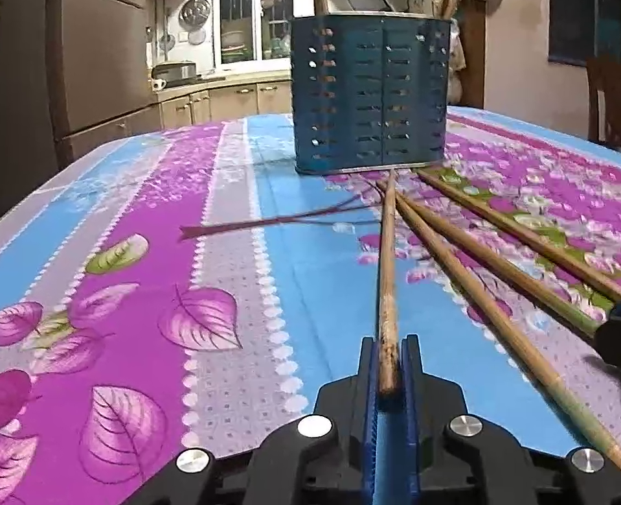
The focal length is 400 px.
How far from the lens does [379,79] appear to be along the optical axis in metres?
0.310

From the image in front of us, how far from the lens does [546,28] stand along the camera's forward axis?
1.352 metres

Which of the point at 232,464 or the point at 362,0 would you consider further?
the point at 362,0

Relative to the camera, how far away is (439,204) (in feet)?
0.866

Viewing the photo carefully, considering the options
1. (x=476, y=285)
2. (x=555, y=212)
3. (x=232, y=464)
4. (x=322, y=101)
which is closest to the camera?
(x=232, y=464)

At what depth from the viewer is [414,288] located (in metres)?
0.175

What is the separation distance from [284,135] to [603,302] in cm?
46.3

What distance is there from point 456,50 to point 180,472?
173.9 cm

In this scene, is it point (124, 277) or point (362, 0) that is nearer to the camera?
point (124, 277)

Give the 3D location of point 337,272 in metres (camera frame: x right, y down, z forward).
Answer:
(0.013, 0.010, 0.194)

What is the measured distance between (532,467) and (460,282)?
0.121 meters

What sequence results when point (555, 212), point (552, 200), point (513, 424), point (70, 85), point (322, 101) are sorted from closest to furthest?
point (513, 424)
point (555, 212)
point (552, 200)
point (322, 101)
point (70, 85)

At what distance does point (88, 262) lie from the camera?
228 millimetres

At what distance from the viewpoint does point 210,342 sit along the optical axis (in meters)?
0.153

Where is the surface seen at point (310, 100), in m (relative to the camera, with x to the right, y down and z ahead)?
(-0.003, -0.127, 0.321)

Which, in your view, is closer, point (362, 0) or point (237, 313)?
point (237, 313)

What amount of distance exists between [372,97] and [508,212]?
5.94 inches

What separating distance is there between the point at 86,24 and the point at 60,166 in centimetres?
34.6

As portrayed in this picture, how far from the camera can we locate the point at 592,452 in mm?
57

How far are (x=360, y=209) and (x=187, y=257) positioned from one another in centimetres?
11.7

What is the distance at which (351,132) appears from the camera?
0.330m

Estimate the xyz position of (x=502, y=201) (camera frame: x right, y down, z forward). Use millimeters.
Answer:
(138, -37, 264)

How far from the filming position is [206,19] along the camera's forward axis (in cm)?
302.5
